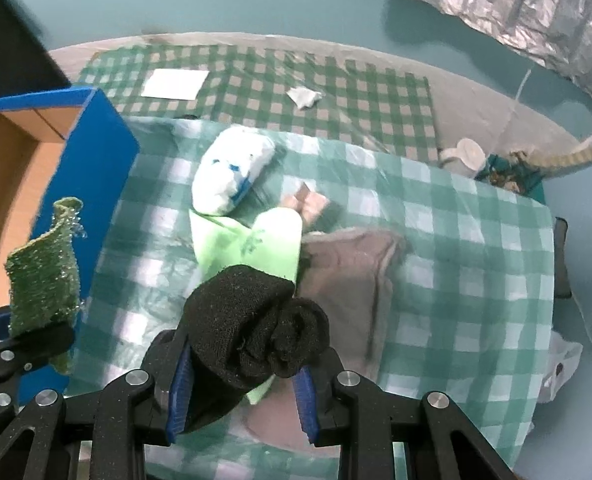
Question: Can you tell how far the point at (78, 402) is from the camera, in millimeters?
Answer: The camera is 59 millimeters from the point at (78, 402).

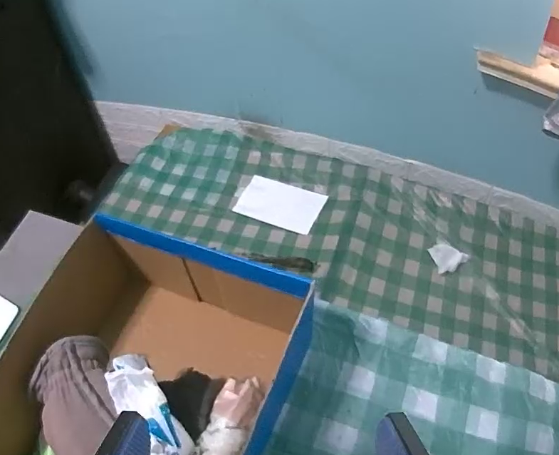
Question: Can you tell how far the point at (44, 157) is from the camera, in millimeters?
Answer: The camera is 1098 millimeters from the point at (44, 157).

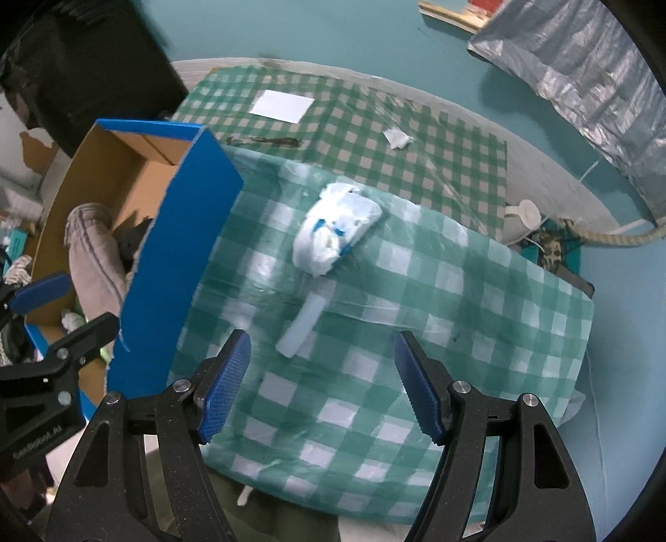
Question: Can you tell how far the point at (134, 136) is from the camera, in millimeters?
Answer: The camera is 225 millimeters from the point at (134, 136).

